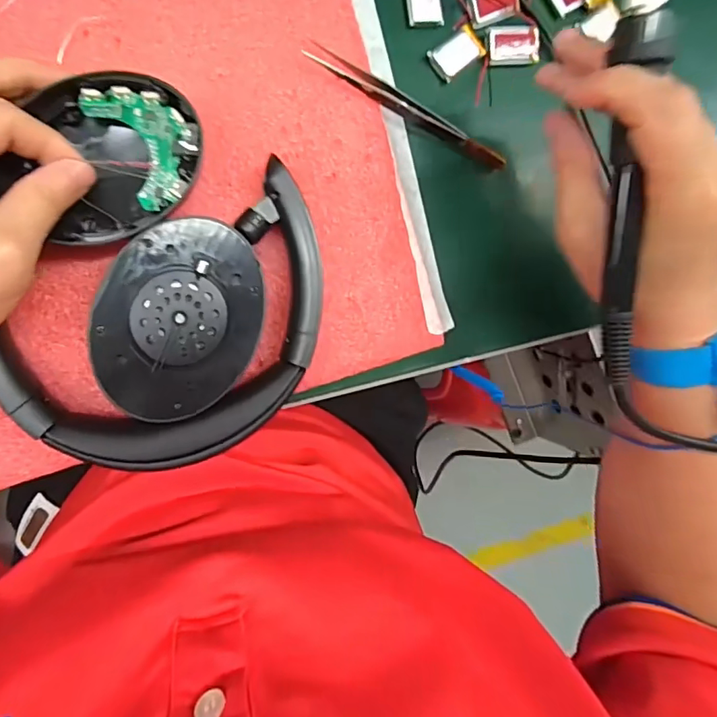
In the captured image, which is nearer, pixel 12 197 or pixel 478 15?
pixel 12 197

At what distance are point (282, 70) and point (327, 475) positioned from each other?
280mm

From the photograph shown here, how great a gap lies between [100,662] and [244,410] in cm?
11.3

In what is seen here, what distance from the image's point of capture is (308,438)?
42.0 cm

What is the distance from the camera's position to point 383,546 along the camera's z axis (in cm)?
28.4

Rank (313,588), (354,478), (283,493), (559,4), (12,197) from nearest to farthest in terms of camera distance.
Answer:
(12,197), (313,588), (559,4), (283,493), (354,478)

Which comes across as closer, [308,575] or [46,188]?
[46,188]

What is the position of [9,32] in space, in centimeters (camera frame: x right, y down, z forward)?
(-16.4, -15.3, 19.7)

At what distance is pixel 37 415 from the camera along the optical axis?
0.666 feet

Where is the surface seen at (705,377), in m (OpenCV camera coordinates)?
(0.155, 0.005, 0.262)

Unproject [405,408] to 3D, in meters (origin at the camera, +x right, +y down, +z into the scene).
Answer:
(0.043, 0.046, 0.541)

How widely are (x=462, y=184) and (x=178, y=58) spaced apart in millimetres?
216

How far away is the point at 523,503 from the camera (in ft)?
2.74

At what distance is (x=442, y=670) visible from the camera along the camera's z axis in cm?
23.4

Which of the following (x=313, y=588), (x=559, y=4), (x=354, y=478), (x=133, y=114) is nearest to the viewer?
(x=133, y=114)

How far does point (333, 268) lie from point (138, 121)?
11.9 cm

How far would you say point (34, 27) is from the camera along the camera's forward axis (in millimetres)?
200

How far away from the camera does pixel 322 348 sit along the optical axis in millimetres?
265

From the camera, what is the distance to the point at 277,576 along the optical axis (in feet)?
0.85

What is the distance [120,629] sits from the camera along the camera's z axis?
0.23 meters

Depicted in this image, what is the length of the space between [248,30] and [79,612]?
29.0cm

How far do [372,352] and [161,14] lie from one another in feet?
0.67

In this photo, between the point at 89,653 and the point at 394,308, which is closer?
the point at 89,653
